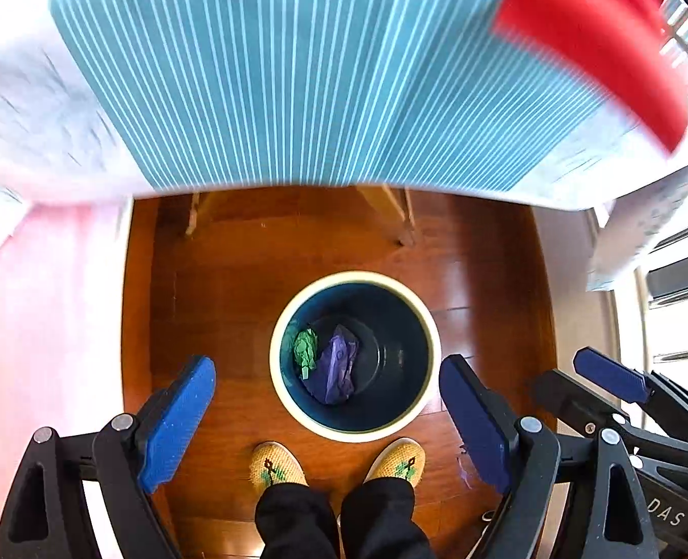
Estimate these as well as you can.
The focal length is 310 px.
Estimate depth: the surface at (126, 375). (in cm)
About 36 cm.
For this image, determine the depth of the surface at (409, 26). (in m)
About 0.08 m.
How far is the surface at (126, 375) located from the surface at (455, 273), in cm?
About 70 cm.
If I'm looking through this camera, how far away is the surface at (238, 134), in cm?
About 13 cm.
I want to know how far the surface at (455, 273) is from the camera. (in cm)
About 72 cm.
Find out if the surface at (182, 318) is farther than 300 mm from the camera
Yes.
